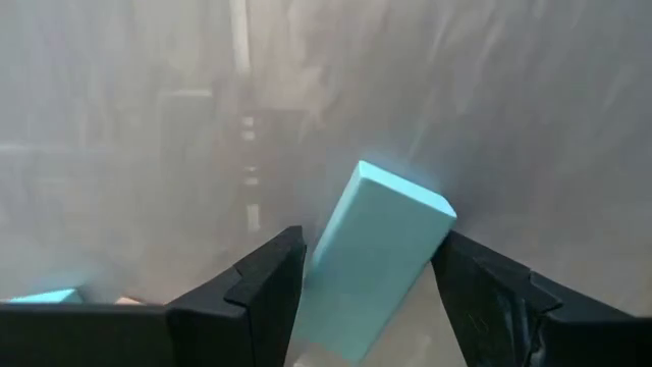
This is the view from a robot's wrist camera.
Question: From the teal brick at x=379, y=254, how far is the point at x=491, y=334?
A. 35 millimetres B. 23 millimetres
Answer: A. 35 millimetres

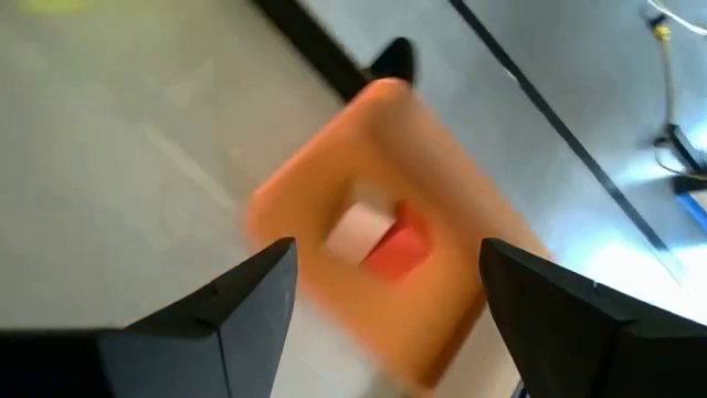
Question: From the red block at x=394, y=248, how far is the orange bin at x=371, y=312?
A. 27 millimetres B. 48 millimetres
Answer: B. 48 millimetres

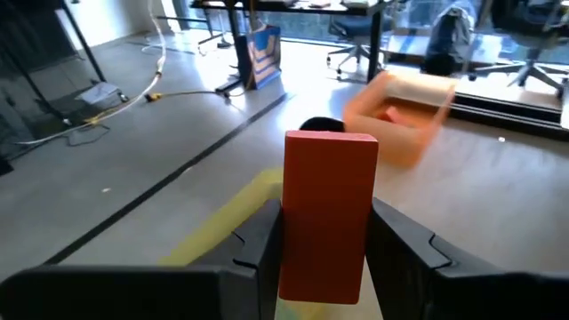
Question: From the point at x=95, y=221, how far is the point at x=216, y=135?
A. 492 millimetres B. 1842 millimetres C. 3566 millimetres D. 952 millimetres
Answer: D. 952 millimetres

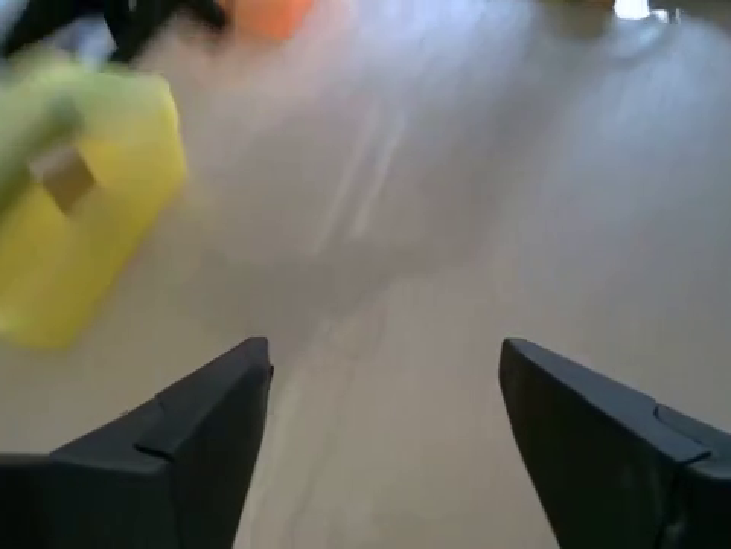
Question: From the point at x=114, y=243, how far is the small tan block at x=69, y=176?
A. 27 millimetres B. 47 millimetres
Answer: B. 47 millimetres

